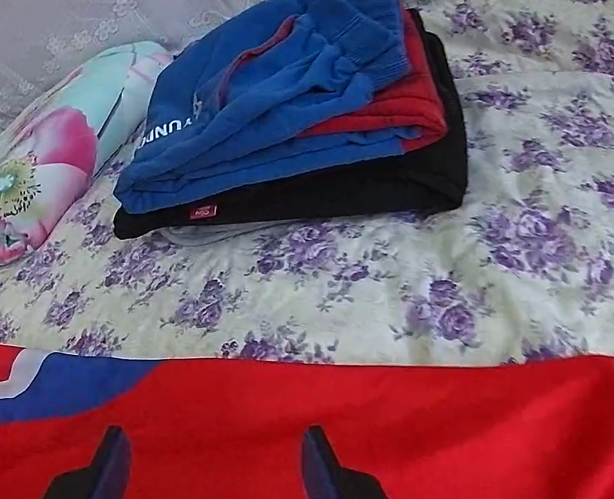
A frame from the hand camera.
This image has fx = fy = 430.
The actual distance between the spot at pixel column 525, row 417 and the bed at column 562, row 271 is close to 9.4cm.
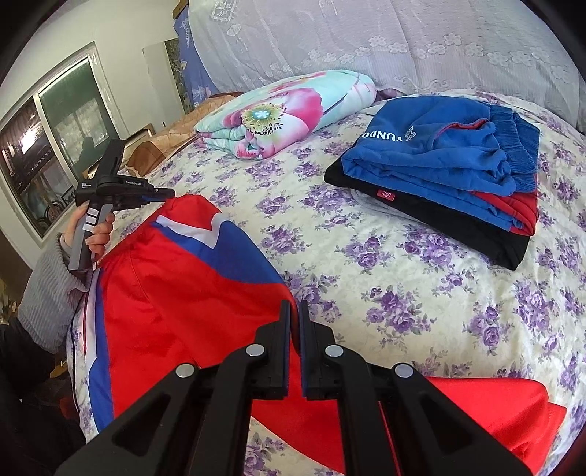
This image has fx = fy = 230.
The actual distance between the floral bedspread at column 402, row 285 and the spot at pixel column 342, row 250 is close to 7.7cm.
